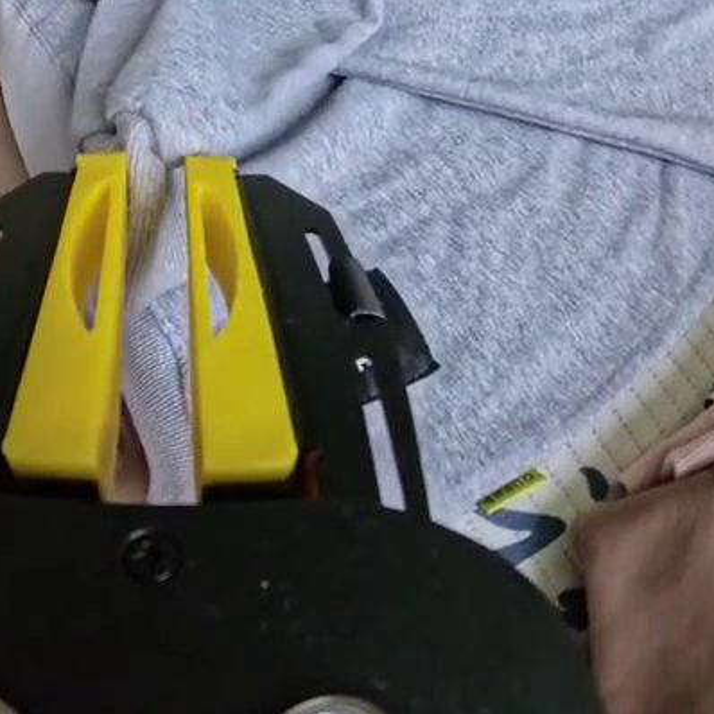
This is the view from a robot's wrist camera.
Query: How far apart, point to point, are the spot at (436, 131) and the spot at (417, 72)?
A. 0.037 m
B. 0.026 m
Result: A.
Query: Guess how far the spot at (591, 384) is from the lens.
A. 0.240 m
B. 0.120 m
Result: A.
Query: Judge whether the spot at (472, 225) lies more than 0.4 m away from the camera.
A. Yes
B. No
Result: B.
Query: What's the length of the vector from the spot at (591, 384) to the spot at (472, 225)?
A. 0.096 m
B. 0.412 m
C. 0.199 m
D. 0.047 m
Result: A.
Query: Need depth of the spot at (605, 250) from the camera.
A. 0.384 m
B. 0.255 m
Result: B.
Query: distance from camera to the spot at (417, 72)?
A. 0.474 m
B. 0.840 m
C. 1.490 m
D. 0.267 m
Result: D.
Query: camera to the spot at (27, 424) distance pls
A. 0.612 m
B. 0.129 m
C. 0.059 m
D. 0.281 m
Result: C.
